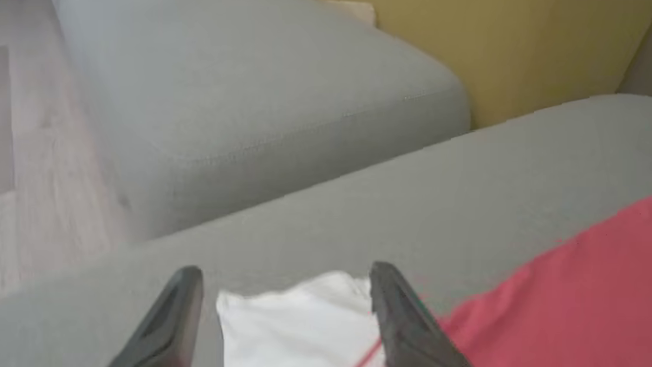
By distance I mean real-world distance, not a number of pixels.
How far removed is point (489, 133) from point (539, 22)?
0.870ft

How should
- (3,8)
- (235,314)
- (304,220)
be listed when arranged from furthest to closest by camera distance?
(3,8) > (304,220) > (235,314)

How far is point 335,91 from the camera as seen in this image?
0.661 meters

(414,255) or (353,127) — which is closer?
(414,255)

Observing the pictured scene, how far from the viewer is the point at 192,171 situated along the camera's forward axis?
542 mm

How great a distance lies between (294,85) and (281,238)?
34.7 centimetres

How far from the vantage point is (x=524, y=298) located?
310mm

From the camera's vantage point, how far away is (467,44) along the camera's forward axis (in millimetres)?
798

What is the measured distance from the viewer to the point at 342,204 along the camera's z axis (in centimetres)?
41.6

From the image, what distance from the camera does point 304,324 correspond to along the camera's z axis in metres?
0.284

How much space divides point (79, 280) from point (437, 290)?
0.291 metres

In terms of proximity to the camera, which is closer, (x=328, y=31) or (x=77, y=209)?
(x=328, y=31)

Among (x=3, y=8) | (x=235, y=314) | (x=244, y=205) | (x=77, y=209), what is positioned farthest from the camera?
(x=3, y=8)

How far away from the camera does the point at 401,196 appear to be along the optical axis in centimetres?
42.1

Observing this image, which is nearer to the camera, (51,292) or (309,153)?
(51,292)

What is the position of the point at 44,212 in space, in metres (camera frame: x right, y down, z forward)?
(-0.664, 0.065, 0.935)

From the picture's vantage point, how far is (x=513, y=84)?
0.758 m

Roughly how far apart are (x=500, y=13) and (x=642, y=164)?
365 mm

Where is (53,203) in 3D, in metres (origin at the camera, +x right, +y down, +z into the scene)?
(-0.662, 0.044, 0.966)

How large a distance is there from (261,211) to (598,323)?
293 millimetres

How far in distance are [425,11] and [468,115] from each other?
0.230 meters

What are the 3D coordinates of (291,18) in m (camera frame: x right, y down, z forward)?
(-0.071, -0.330, 0.896)

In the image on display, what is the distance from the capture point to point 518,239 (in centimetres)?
36.4
